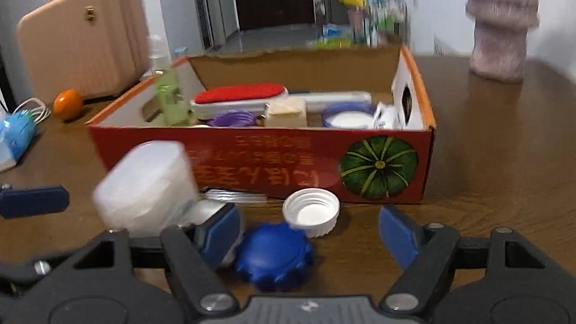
which of the white cap and the blue lid does the camera see from farther away
Tell me briefly. -> I think the white cap.
Tell me if the white cap would slide into a 0.7 in opening without touching the sides. True or false? -> false
